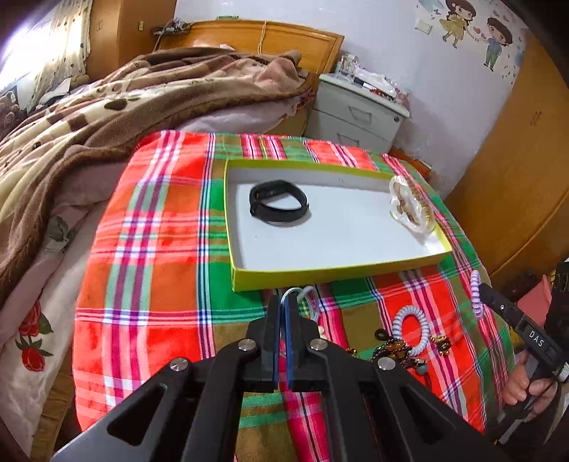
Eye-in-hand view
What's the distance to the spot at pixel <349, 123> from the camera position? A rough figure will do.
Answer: The camera is separated from the spot at pixel <349, 123> by 793 mm.
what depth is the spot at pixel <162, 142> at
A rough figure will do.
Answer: The z-distance from the camera to the spot at pixel <162, 142> is 273 mm.
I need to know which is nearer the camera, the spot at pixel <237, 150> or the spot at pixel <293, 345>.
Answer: Comparing the spot at pixel <237, 150> with the spot at pixel <293, 345>, the nearer to the camera is the spot at pixel <293, 345>.
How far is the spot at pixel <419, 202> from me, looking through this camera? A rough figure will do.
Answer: The camera is separated from the spot at pixel <419, 202> by 247 mm.
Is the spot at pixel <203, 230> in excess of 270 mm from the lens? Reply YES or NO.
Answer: NO
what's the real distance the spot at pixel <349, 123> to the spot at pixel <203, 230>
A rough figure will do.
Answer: A string stretched from the spot at pixel <349, 123> to the spot at pixel <203, 230> would measure 853 mm.
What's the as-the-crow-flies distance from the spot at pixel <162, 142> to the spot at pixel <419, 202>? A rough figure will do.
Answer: The real-world distance between the spot at pixel <162, 142> and the spot at pixel <419, 202> is approximately 381 mm.
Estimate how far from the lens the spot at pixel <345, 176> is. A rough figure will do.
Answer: The depth of the spot at pixel <345, 176> is 286 mm.
